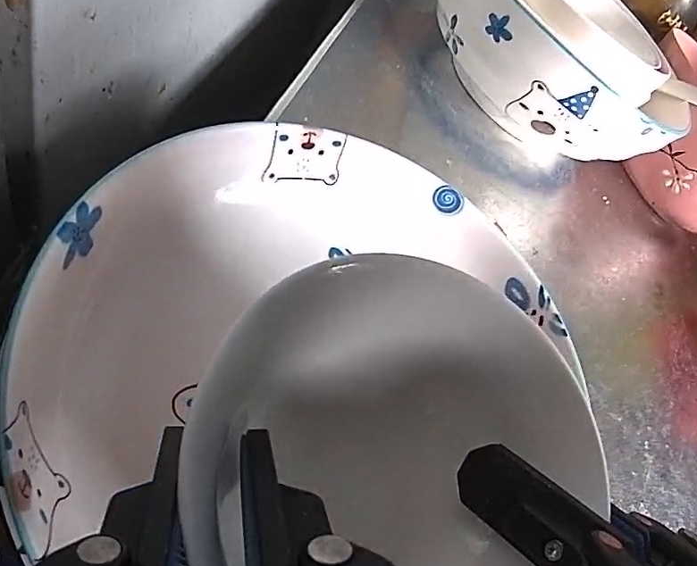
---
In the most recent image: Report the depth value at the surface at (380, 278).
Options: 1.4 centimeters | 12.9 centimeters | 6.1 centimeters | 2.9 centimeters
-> 12.9 centimeters
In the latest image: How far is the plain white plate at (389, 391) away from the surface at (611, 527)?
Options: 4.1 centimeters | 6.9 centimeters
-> 6.9 centimeters
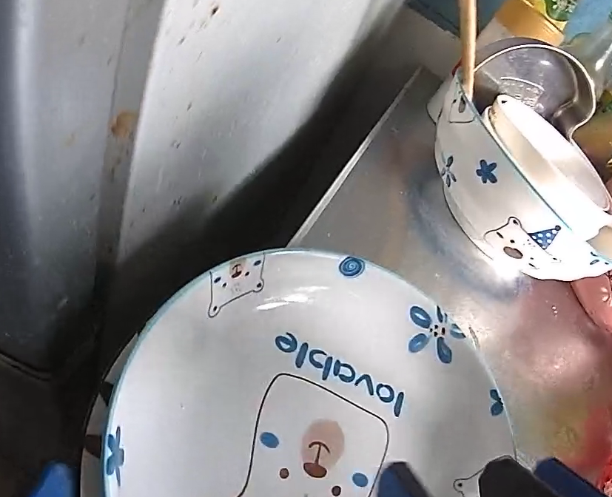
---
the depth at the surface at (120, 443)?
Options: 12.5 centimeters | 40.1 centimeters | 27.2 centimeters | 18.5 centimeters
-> 12.5 centimeters
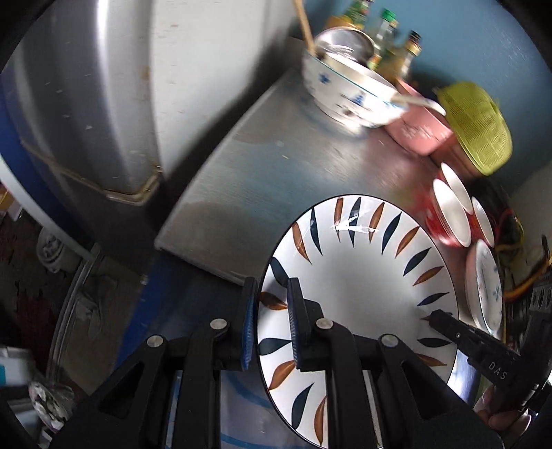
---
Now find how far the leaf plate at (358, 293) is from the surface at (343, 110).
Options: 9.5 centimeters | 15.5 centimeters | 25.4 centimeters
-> 25.4 centimeters
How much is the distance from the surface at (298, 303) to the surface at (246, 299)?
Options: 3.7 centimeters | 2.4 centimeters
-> 2.4 centimeters
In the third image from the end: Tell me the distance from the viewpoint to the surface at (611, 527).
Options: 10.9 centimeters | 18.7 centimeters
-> 10.9 centimeters
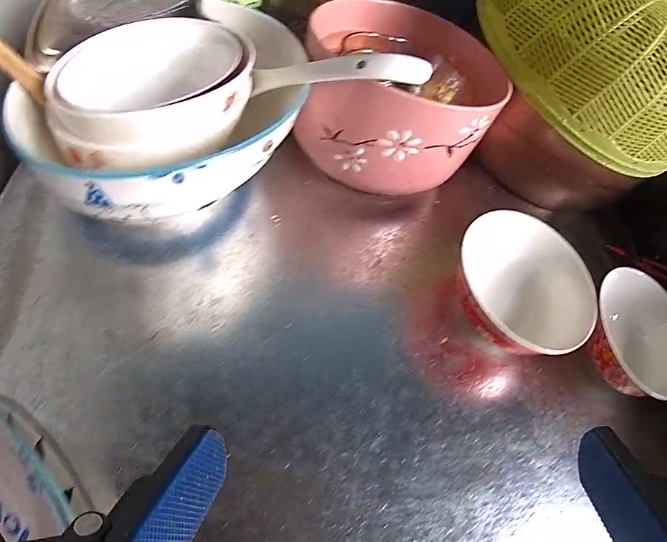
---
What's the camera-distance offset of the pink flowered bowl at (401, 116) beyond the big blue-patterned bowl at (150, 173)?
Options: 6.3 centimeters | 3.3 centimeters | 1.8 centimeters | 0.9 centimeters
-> 6.3 centimeters
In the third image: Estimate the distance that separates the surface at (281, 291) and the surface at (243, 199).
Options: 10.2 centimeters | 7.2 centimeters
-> 10.2 centimeters
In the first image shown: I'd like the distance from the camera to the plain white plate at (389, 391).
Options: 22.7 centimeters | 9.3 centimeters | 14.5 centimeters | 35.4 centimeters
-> 14.5 centimeters
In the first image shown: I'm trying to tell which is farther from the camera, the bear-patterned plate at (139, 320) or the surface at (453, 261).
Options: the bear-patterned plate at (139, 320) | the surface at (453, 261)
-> the surface at (453, 261)
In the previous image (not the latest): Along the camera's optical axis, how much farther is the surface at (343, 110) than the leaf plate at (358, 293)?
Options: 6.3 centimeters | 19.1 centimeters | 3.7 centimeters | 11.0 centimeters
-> 11.0 centimeters
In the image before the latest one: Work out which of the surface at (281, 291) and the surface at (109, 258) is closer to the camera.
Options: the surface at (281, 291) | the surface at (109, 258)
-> the surface at (281, 291)
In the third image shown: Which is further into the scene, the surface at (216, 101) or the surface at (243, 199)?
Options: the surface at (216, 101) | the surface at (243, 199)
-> the surface at (216, 101)
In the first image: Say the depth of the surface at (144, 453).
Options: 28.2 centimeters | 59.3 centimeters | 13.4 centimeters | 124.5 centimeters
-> 13.4 centimeters
